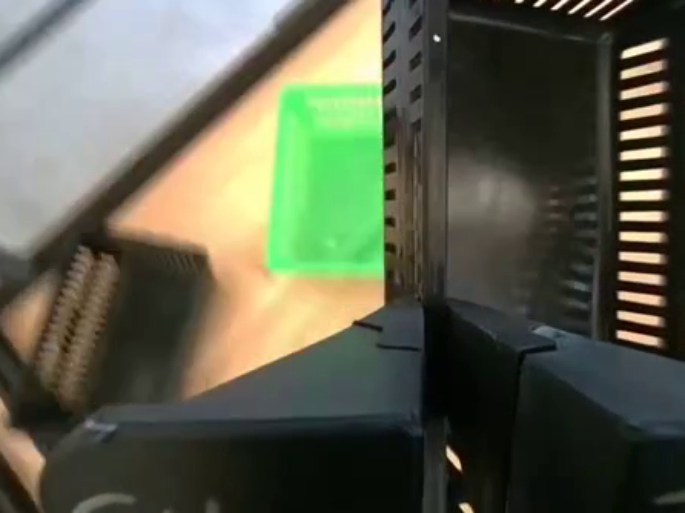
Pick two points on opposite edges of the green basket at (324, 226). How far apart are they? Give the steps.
Physical span ≈ 14.6 cm
Opposite edges: (325, 86), (325, 274)
Span in the image = 274 − 86 = 188 px
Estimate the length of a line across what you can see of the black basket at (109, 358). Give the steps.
Physical span ≈ 10.5 cm
Opposite edges: (46, 320), (185, 362)
Span in the image = √((185 − 46)² + (362 − 320)²) = 145 px
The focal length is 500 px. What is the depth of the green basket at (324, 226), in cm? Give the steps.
Distance from the camera = focal length × physical span / span in the image = 500 × 14.6 / 188 = 38.8 cm
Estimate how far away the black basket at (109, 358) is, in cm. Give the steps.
Distance from the camera = focal length × physical span / span in the image = 500 × 10.5 / 145 = 36.2 cm
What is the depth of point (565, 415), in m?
0.05
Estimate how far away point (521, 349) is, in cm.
6.4
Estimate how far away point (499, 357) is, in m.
0.07
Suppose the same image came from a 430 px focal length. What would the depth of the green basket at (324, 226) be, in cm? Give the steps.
Distance from the camera = focal length × physical span / span in the image = 430 × 14.6 / 188 = 33.4 cm
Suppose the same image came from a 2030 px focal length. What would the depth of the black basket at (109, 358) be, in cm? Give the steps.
Distance from the camera = focal length × physical span / span in the image = 2030 × 10.5 / 145 = 147.0 cm
